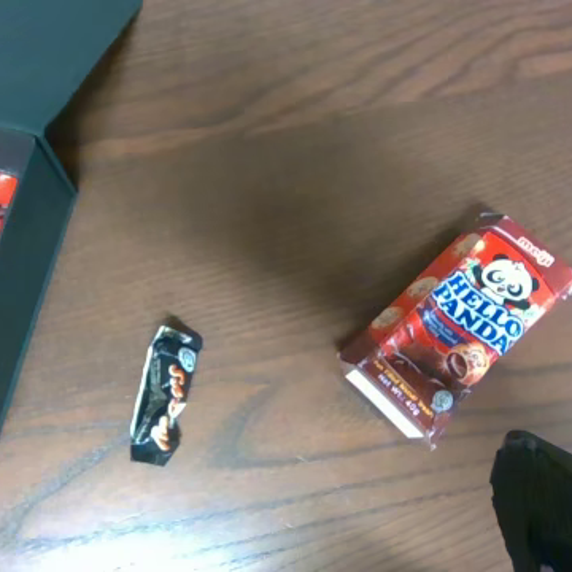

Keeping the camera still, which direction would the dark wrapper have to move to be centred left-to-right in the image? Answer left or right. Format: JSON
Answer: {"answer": "right"}
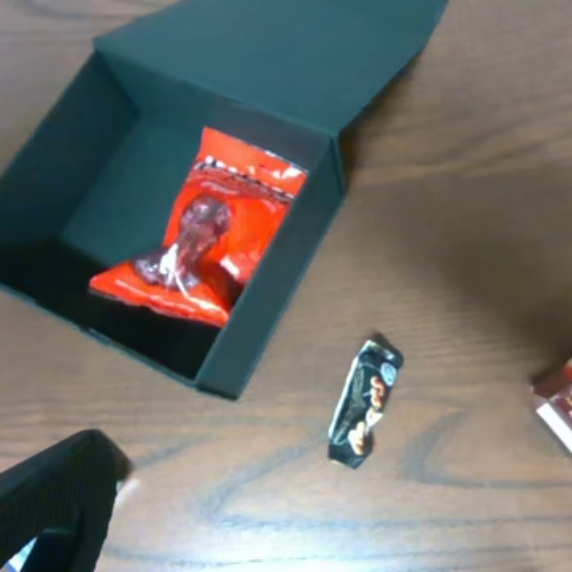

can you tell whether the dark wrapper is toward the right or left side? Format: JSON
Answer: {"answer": "right"}
